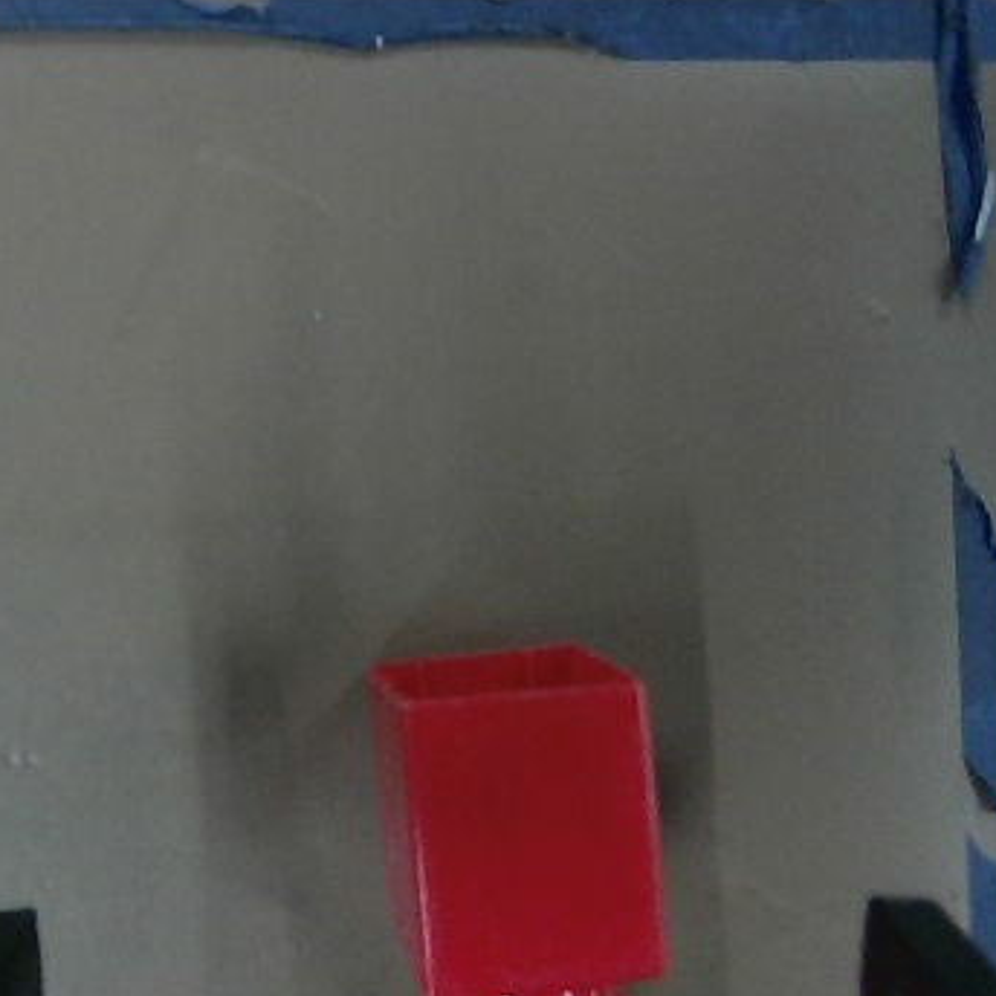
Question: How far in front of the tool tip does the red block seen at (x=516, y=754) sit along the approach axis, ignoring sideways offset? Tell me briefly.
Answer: Close to 0.005m.

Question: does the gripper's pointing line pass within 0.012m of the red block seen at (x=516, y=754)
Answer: No.

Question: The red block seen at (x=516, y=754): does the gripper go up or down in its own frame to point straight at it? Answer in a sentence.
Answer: Move up.

